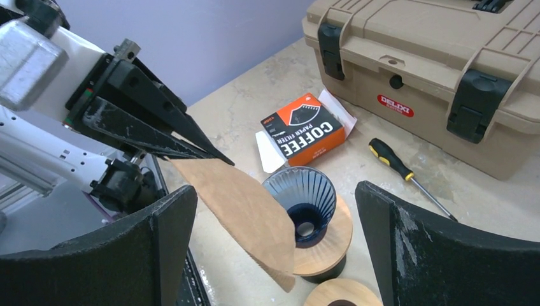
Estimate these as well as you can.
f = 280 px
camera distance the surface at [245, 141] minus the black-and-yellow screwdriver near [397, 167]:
162 millimeters
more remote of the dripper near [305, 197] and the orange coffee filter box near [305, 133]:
the orange coffee filter box
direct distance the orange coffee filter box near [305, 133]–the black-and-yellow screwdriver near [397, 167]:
185 millimeters
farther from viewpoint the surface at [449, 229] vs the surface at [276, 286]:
the surface at [276, 286]
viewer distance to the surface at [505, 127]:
367 millimeters
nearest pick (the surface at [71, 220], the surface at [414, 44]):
the surface at [414, 44]
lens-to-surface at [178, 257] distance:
117 millimeters
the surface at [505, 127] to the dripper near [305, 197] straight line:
285 millimeters
